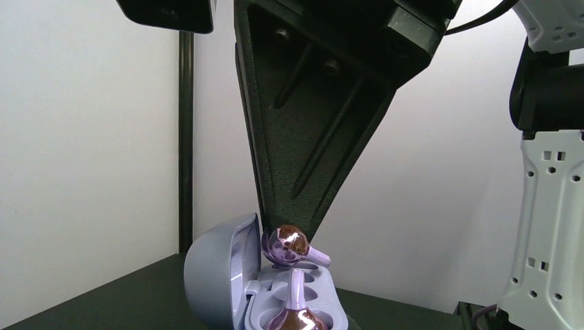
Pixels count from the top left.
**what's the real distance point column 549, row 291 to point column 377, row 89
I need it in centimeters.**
~30.0 centimetres

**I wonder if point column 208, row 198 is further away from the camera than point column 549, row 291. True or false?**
true

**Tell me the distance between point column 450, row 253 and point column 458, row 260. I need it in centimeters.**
~2.0 centimetres

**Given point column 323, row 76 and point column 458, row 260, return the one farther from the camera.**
point column 458, row 260

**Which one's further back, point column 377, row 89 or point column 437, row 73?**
point column 437, row 73

